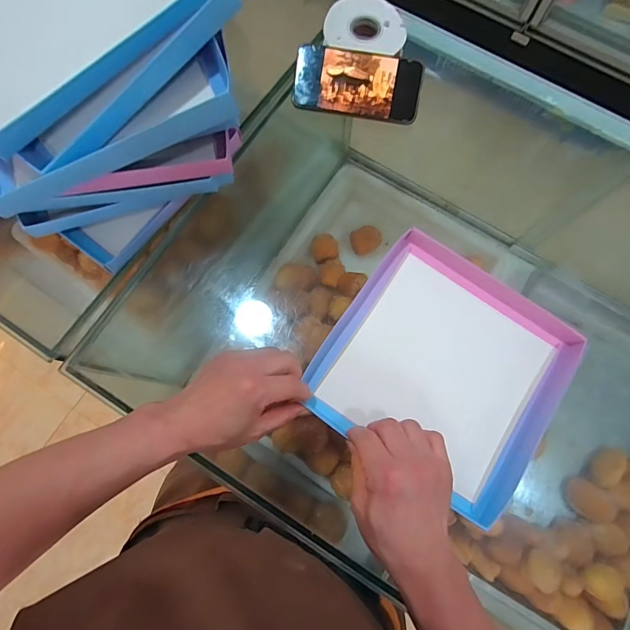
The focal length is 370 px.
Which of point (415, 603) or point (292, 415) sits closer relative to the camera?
point (415, 603)

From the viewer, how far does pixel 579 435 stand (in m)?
0.735

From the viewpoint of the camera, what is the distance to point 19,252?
78.9 centimetres

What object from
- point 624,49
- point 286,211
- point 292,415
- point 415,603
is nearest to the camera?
point 415,603

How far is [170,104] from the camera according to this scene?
0.356 m

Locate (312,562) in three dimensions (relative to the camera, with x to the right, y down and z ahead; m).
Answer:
(-0.002, 0.191, 0.285)

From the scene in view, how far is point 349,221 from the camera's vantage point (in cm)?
82.9

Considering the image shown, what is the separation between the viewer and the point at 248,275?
2.593 feet

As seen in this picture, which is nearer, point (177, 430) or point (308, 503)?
point (177, 430)

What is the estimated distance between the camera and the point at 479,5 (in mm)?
1456

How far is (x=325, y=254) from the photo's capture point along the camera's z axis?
0.775 meters

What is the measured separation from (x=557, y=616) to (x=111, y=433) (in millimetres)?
753

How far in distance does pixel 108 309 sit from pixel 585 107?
656 millimetres

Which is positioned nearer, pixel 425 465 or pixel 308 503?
pixel 425 465

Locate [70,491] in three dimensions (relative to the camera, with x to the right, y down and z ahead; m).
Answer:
(-0.187, 0.135, 0.289)

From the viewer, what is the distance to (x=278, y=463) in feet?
2.056

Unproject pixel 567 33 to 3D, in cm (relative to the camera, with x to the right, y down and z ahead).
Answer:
(90.1, -100.2, 133.3)

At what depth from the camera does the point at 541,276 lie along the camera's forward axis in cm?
73.7

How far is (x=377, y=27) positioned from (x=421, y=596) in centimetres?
63.2

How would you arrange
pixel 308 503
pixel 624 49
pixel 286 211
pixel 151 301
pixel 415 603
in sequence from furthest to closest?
pixel 624 49
pixel 286 211
pixel 151 301
pixel 308 503
pixel 415 603

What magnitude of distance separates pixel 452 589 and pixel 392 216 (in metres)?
0.658

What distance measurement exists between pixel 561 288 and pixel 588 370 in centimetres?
18.1

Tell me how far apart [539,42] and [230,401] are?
1.768 metres
